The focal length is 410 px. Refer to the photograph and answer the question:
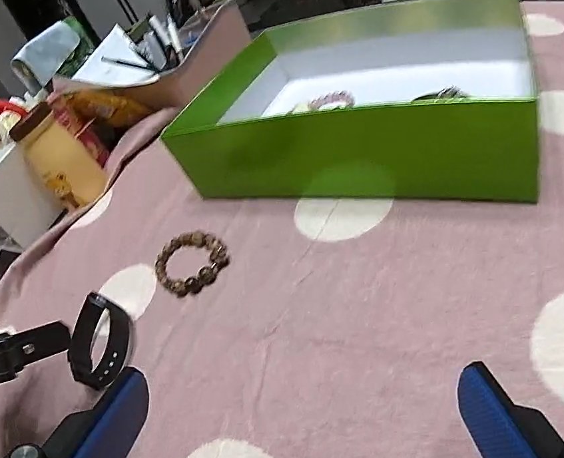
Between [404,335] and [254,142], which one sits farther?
[254,142]

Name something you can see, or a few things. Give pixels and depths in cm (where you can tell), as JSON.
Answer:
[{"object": "bead bracelet", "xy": [192, 267]}, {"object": "watch", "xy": [99, 343]}, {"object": "box", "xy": [365, 150], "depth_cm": 24.6}]

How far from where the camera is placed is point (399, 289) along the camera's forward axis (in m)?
0.22

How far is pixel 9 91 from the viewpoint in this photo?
297.5cm

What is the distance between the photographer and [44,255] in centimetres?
43.9

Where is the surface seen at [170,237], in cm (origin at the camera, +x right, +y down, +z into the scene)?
(-9.7, 0.6, 34.8)

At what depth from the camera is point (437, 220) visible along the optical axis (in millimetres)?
242

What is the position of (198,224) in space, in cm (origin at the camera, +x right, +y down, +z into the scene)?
(-7.1, -0.5, 34.3)

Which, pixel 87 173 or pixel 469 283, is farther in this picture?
pixel 87 173

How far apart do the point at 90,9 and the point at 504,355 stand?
11.220 feet

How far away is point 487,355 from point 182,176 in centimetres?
33.6

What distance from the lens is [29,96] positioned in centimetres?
63.4

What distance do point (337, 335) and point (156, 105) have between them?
46.3 cm

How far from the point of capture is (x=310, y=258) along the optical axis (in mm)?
264

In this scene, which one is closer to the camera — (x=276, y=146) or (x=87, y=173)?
(x=276, y=146)

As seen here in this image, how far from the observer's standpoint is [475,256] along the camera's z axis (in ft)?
0.70

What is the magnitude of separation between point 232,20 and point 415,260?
493mm

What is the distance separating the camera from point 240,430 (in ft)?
0.65
